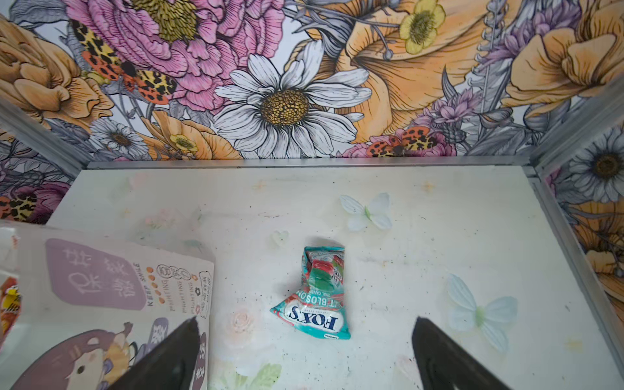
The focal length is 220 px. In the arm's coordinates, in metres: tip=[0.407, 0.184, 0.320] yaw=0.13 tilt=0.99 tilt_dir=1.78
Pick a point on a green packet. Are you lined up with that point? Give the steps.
Green packet: pixel (313, 309)
Where the gripper would land if lowered straight down: (324, 338)
Error right in the image ≈ -0.013 m
Error up in the image ≈ 0.035 m
Image right, in the arm's axes = (cos(yaw), sin(yaw)) = (cos(0.13), sin(0.13)) = (0.992, 0.130)
Image up, in the arm's axes = (-sin(yaw), cos(yaw)) = (-0.130, 0.992)
Move = error right × image right + error up × image up = -0.013 × (0.992, 0.130) + 0.035 × (-0.130, 0.992) = (-0.017, 0.033) m
Goal = tip + move = (0.407, 0.184) + (-0.017, 0.033) = (0.390, 0.217) m
Distance to move = √((-0.017)² + 0.033²) = 0.037 m
Lined up (within 0.02 m)? 0.037 ≥ 0.02, so no
